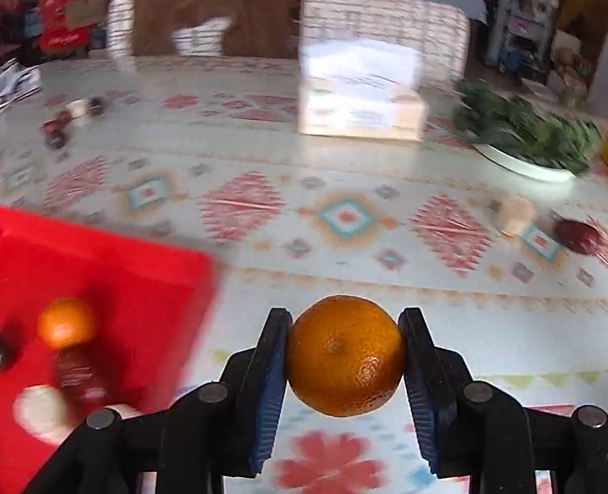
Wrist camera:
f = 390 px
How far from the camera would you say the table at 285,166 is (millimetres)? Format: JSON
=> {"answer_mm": 377}
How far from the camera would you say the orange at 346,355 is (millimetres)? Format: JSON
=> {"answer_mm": 102}
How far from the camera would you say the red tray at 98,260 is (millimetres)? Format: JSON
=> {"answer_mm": 262}
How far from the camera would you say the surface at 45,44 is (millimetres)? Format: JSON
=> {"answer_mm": 1972}
